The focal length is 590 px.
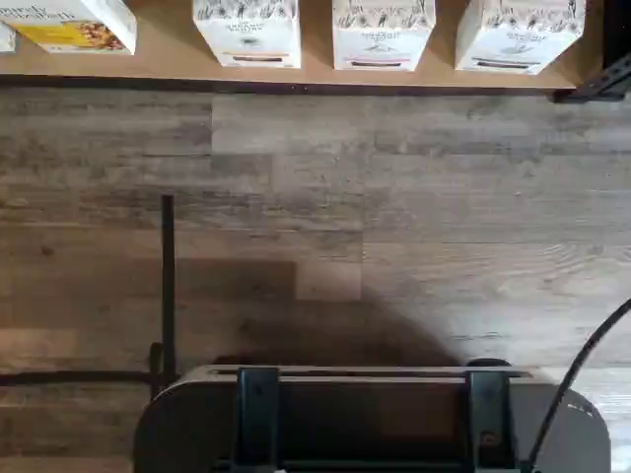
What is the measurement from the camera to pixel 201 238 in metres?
0.969

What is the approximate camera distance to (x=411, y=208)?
959 millimetres

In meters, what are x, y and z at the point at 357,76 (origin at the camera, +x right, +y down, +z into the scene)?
(0.050, -0.256, 0.892)

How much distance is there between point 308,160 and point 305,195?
2.28 inches

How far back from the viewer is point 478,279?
37.65 inches

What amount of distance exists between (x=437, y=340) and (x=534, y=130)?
0.371 meters

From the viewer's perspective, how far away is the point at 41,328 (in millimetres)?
973

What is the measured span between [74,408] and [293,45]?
2.184 feet

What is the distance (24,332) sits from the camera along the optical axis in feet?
3.193

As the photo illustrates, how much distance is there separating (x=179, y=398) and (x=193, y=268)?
36.6 cm

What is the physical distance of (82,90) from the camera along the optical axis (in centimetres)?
97.2

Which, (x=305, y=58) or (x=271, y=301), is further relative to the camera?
(x=271, y=301)

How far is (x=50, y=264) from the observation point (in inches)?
38.31

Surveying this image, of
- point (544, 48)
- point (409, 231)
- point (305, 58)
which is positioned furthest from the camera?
point (409, 231)

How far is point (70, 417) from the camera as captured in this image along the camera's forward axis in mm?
970

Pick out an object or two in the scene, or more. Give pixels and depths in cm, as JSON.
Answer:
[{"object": "white box", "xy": [518, 33], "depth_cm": 71.8}]

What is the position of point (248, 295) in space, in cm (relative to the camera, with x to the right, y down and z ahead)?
(-12.3, 7.8, 96.7)

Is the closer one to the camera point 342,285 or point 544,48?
point 544,48
